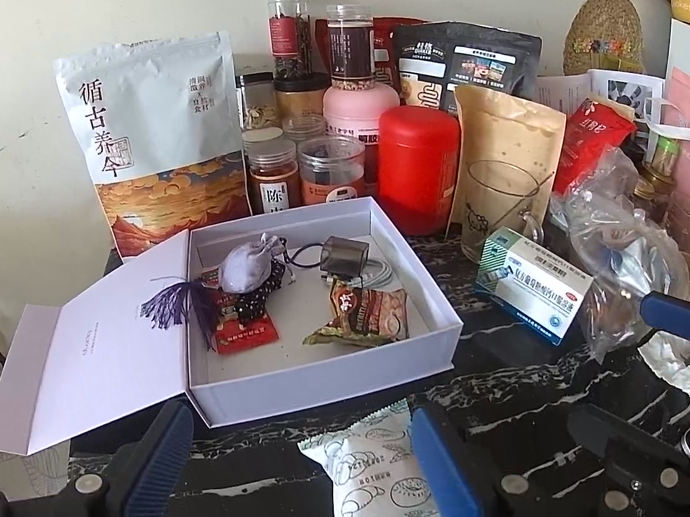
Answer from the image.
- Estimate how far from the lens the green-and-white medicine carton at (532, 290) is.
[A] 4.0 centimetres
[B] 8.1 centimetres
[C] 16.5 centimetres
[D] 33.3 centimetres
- D
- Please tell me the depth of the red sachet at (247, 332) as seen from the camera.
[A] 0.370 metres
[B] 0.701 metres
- A
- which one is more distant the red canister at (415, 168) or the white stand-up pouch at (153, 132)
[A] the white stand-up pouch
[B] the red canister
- B
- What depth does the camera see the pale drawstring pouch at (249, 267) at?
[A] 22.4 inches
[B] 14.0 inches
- B
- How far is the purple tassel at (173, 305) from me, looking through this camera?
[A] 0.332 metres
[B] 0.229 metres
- A
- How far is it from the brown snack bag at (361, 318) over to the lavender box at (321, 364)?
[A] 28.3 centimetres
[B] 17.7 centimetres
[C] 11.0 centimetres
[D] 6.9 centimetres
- D
